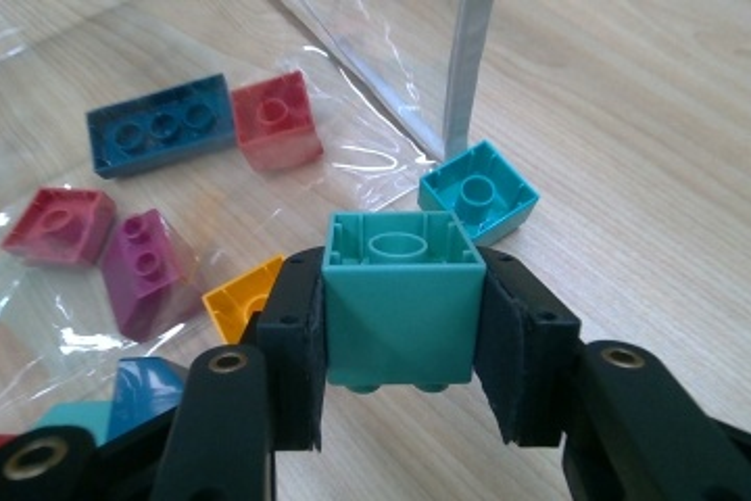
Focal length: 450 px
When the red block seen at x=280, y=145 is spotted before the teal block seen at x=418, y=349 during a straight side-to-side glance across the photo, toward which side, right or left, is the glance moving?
right
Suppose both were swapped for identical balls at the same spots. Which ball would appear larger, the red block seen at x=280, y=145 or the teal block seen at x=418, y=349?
the teal block
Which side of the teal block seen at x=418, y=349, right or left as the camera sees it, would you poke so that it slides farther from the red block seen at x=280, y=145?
left
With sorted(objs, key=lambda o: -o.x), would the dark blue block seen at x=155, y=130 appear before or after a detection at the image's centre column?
after
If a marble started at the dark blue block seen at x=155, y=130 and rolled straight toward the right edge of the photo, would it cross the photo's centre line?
yes
